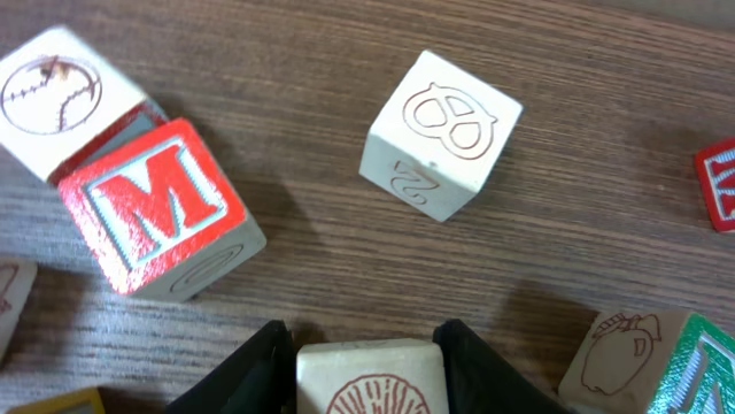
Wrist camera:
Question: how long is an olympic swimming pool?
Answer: An Olympic swimming pool is 50 metres long.

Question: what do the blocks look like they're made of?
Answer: Painted wood, by the look

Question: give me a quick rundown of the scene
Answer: Several toy blocks with letters and line drawings are scattered on a brown wood-grain surface. Black gripper fingers at the bottom are around a pale block with a fan-like red drawing. Other blocks show a baseball, a pretzel and a red letter M.

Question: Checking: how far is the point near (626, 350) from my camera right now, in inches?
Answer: 3.7 in

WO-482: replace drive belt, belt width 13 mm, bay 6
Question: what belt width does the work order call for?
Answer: The work order calls for a 13 mm belt.

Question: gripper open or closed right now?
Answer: It's partly open, with its fingers on either side of a block.

